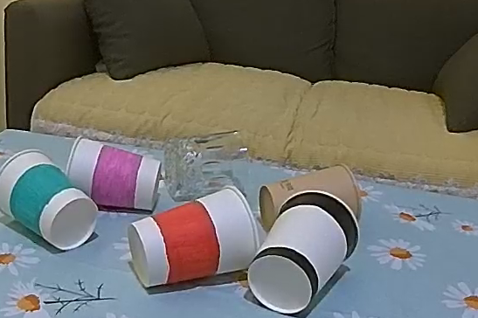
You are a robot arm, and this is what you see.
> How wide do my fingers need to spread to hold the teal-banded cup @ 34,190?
About 6.0 centimetres across.
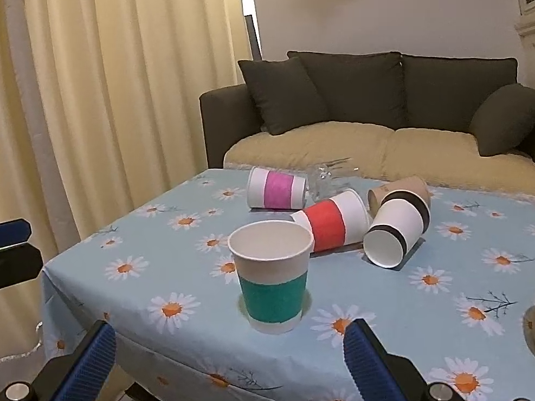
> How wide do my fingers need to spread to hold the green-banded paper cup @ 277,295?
About 5.9 centimetres across.
